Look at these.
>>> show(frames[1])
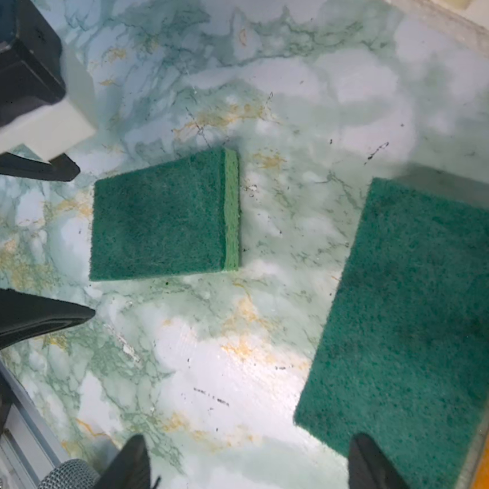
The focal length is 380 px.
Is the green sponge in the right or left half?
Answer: Left.
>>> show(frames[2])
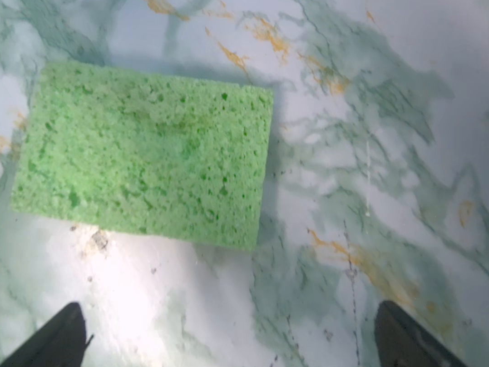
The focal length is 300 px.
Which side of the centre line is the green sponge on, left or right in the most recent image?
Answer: Left.
